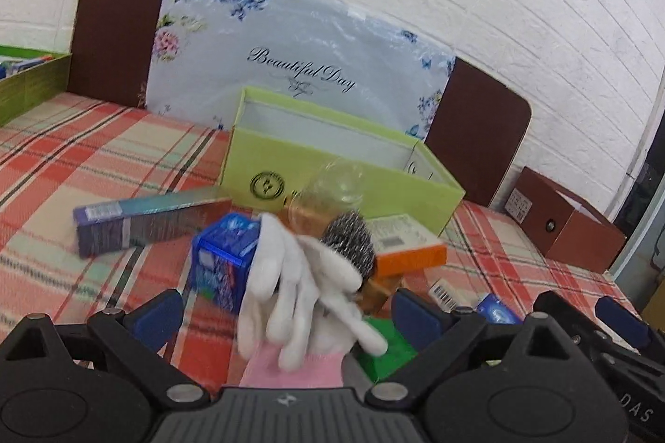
**Question:** Tell me which of the long purple box at pixel (142,225) and the pink cuff sits nearer to the lens.
**Answer:** pink cuff

**Question:** Tell me which of the steel scourer and the open light-green box at pixel (397,191) sits nearer to the lens.
**Answer:** steel scourer

**Question:** Tell me which of the orange box at pixel (408,249) and the blue box at pixel (224,260) sits nearer to the lens.
**Answer:** blue box

**Question:** I need the length of the blue box at pixel (224,260). (Unit: millimetres)
**Answer:** 67

